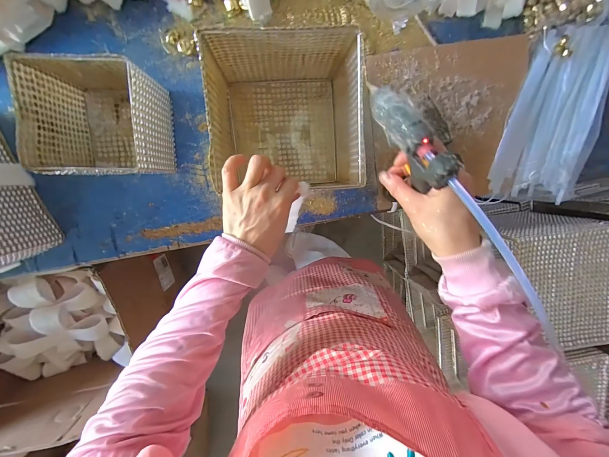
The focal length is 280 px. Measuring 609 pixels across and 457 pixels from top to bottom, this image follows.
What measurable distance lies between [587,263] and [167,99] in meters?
0.943

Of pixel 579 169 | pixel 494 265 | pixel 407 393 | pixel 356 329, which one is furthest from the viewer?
pixel 579 169

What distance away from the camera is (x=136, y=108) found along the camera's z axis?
0.418 metres

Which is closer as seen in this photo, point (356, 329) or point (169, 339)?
point (169, 339)

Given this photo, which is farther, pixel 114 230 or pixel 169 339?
pixel 114 230

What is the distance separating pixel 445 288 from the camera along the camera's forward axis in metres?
0.318

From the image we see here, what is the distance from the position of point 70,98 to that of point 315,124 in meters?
0.452

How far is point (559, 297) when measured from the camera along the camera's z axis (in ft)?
2.033

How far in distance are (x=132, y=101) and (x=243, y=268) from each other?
1.011 feet

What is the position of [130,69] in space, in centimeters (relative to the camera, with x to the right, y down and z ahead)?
(-24.8, -22.7, 40.1)

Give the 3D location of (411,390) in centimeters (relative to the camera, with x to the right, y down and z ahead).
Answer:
(9.5, 14.4, 24.9)

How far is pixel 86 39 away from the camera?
53.7 centimetres

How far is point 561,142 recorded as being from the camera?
607mm

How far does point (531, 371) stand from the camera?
279 mm

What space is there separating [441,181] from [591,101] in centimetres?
64.9

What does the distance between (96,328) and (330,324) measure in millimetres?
1054

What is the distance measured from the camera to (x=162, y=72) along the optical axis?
0.548 meters

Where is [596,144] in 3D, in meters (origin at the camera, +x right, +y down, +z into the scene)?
(0.622, -0.179, 0.599)

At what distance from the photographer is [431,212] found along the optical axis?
28.4cm

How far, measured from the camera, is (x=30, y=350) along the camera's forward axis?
102.4 cm

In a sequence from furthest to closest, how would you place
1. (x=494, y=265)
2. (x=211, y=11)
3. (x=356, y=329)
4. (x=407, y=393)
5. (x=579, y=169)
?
(x=579, y=169), (x=211, y=11), (x=356, y=329), (x=494, y=265), (x=407, y=393)

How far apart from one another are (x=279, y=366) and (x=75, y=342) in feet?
3.603
